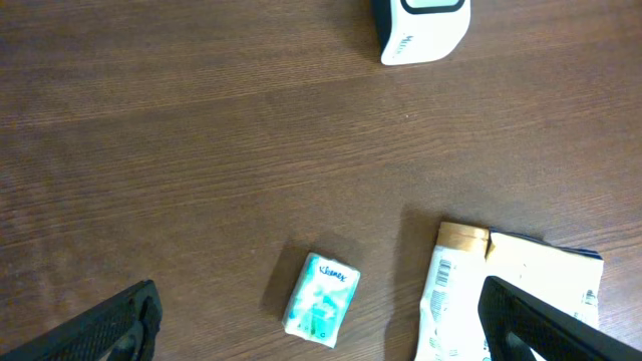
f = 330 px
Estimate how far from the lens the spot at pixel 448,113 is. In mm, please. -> Approximately 391 mm
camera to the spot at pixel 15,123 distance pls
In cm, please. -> Approximately 30.4 cm
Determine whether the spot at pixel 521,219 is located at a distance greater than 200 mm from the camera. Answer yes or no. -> Yes
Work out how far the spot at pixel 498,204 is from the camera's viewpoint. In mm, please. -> Approximately 387 mm
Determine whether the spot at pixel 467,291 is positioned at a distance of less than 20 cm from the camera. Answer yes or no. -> No
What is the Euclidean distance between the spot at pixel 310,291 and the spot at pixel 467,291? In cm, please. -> Approximately 16.0 cm
